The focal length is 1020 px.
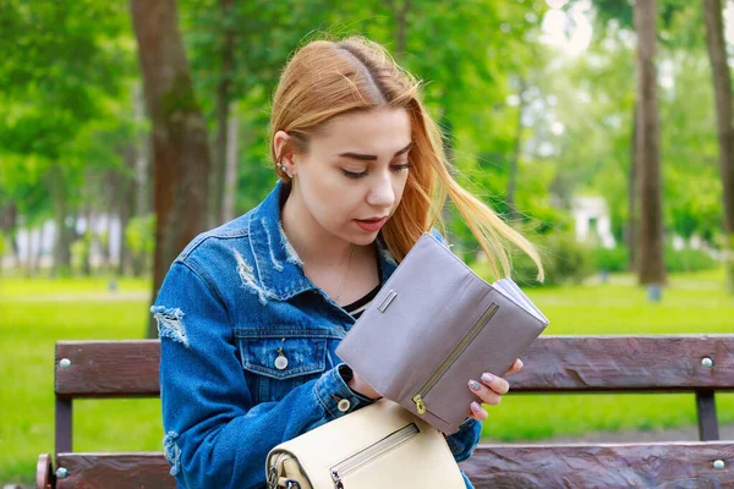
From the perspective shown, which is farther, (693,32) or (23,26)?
(693,32)

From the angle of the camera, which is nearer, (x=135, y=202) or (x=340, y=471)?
(x=340, y=471)

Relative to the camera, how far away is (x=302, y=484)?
203cm

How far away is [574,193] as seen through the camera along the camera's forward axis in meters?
65.0

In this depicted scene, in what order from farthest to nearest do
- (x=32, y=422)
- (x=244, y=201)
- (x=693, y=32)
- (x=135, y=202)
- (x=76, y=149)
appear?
(x=135, y=202) > (x=244, y=201) > (x=693, y=32) > (x=76, y=149) > (x=32, y=422)

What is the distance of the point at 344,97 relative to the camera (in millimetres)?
2373

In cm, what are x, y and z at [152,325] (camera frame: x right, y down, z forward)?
(-206, 78, 974)

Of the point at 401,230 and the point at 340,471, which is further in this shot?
the point at 401,230

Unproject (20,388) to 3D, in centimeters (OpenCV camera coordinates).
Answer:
(-307, 127, 898)

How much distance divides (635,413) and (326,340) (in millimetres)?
5649

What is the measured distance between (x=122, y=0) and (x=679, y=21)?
15.3 m

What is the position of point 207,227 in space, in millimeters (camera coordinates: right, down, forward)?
(-1665, -172, 10594)

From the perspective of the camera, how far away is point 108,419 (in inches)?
296

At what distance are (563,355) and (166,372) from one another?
138 centimetres

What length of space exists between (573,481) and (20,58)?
38.0ft

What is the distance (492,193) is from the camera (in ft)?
10.2

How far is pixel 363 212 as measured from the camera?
2404 mm

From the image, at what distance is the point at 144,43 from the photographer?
34.3 ft

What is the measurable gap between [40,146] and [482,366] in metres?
13.4

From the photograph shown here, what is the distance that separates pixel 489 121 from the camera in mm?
22328

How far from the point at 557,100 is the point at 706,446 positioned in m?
44.5

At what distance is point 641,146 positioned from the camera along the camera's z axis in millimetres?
25906

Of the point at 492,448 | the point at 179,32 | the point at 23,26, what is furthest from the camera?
the point at 23,26
